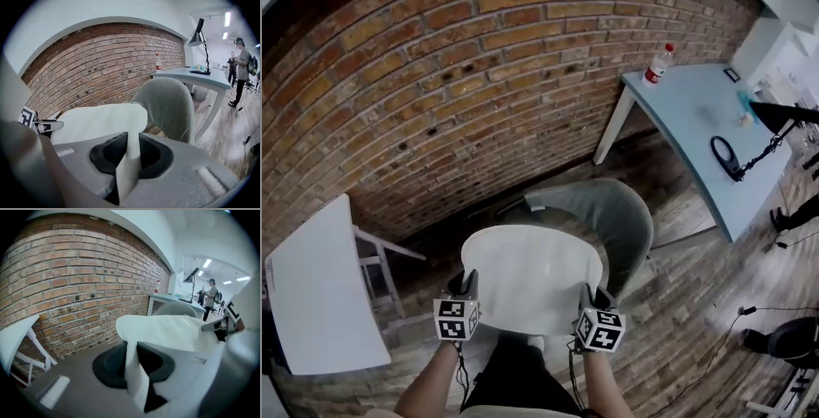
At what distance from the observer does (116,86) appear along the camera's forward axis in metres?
0.657

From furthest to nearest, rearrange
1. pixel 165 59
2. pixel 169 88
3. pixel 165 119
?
pixel 165 59
pixel 165 119
pixel 169 88

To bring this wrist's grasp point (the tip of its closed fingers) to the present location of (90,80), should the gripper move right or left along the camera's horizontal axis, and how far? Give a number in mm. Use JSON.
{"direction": "left", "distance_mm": 392}

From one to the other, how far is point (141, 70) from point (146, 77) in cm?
11.8

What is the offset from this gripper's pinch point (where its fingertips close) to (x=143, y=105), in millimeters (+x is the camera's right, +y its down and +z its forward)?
(86, -32, 265)

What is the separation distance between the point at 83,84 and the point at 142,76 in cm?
67.5

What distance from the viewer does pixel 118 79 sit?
64.0 centimetres

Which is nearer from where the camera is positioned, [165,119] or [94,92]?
[165,119]

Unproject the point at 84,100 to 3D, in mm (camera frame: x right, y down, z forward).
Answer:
(-489, -16, 565)

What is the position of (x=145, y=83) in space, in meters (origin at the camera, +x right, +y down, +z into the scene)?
(0.083, -0.106, 0.323)

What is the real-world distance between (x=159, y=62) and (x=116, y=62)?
1.691ft

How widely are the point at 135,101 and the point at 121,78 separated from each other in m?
0.384

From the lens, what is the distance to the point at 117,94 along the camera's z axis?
692mm

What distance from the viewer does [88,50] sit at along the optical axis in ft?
1.357

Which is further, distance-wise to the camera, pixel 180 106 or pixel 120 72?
pixel 120 72

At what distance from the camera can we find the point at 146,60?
681 millimetres

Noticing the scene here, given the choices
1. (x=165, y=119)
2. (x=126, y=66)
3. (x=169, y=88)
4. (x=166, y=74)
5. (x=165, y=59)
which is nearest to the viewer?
(x=169, y=88)

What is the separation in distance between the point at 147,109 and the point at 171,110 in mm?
158

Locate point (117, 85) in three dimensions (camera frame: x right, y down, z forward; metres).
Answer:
(-0.145, -0.187, 0.658)

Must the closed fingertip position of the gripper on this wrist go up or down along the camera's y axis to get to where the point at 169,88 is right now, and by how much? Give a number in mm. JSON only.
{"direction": "up", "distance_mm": 107}

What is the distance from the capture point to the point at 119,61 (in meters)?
0.569

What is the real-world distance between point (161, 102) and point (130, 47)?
69.3cm

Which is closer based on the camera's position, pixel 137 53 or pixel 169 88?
pixel 169 88

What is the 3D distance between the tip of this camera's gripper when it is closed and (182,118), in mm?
193

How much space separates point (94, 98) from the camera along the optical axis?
0.602m

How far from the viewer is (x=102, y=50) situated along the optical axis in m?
0.461

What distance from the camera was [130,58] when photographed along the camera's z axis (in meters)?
0.598
